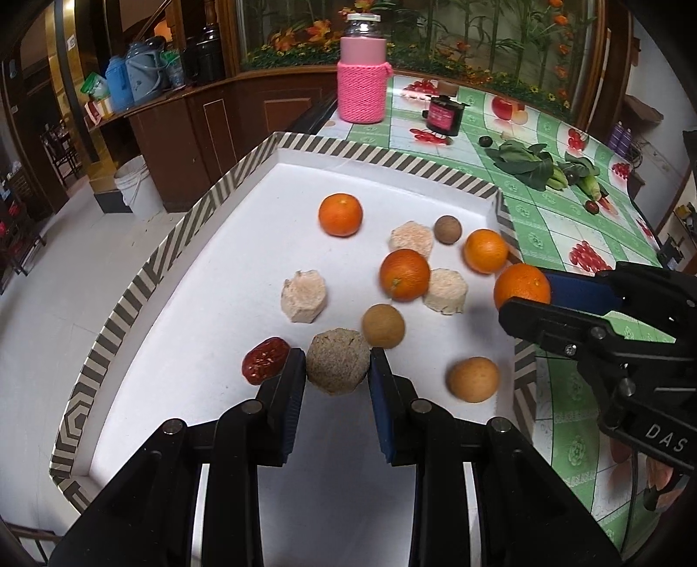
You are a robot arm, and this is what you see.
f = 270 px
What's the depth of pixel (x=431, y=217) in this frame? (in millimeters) 215 mm, roughly.
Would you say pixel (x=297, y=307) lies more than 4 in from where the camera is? yes
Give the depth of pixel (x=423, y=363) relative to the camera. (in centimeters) It's about 14.2 cm away.
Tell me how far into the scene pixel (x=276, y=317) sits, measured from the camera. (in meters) The camera is 0.155 m from pixel (x=276, y=317).
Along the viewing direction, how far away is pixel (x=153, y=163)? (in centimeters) Maybe 112.2 cm.
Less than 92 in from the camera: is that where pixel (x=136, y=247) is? yes
